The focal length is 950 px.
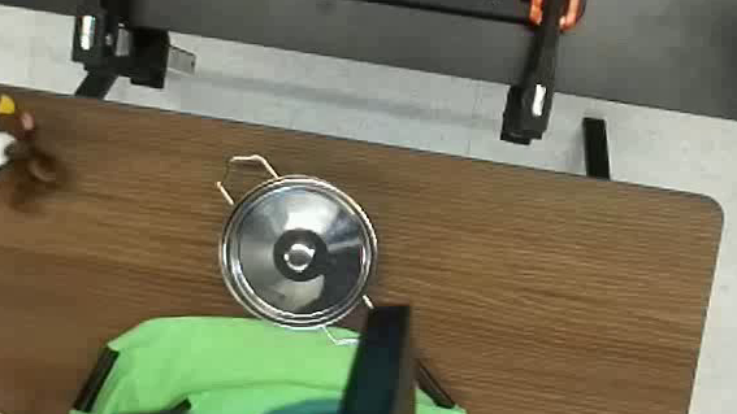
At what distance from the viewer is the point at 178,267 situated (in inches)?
26.65

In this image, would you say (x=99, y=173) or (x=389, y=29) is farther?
(x=99, y=173)

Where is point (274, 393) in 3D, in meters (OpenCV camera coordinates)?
(-0.063, 0.130, 0.672)

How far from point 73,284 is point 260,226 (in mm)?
135

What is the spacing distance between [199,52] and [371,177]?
2.375ft

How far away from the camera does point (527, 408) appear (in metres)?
0.66

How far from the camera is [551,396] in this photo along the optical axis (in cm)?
66.0

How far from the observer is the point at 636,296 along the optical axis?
64.8 cm

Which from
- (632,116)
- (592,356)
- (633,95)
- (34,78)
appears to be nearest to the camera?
(633,95)

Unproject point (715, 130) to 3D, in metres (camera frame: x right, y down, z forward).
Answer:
(0.484, -0.108, 1.283)

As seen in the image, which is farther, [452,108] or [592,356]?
[452,108]

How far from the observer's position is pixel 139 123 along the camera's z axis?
2.201 ft

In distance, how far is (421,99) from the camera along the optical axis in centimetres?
128.9

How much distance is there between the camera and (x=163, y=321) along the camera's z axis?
67.7 cm

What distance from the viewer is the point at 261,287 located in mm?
656

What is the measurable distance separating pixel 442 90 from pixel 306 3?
0.68m

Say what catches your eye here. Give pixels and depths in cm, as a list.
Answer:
- table (541, 271): 65.3 cm
- lid (299, 251): 65.0 cm

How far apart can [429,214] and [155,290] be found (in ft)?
0.64
